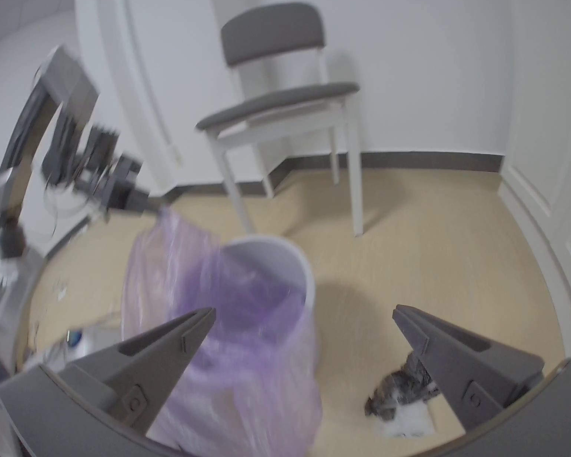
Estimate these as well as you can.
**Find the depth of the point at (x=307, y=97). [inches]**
About 13.4 inches from the camera.

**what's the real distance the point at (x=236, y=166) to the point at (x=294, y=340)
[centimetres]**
Roughly 89.2 centimetres in a straight line.

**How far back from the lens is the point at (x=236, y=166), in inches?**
36.5 inches, roughly.

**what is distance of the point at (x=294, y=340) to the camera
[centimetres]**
Maybe 18.6 centimetres.

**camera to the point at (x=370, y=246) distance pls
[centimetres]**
54.8 centimetres or so.

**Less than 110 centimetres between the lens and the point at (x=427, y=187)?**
Yes

